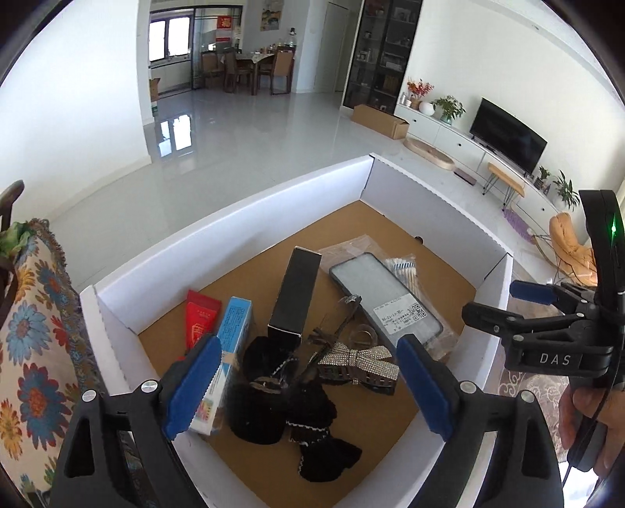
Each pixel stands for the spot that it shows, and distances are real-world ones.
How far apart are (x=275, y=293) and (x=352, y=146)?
2.218 meters

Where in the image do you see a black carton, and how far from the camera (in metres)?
(295, 297), 0.233 metres

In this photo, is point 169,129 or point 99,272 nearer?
point 99,272

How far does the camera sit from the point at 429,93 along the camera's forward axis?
1.997 m

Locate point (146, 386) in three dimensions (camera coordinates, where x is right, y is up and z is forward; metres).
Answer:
(-0.056, -0.040, 0.063)

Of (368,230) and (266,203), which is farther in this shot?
(368,230)

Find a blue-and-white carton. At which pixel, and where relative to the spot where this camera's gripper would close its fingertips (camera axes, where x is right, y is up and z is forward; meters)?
[231, 332], offset (-0.070, -0.022, 0.080)

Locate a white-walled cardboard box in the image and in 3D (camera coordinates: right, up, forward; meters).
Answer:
(234, 219), at (-0.085, 0.061, 0.271)

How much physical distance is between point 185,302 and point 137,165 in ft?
6.884

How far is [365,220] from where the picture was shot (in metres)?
0.425

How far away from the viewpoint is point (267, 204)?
299 mm

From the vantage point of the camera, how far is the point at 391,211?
16.52 inches

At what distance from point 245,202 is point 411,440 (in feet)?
1.059

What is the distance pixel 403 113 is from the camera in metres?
2.254

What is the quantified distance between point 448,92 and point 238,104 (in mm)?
2796

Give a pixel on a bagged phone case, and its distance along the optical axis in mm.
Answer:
[383,297], 300 mm

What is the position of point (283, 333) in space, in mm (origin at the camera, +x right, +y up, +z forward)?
(-21, -56, 211)

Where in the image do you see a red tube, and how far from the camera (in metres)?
[199,321], 0.240 metres

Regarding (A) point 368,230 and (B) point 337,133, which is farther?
(B) point 337,133

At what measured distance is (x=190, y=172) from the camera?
1.565 metres

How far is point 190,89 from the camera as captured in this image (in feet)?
10.478

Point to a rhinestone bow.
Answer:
(356, 364)

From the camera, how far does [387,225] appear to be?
0.427 meters
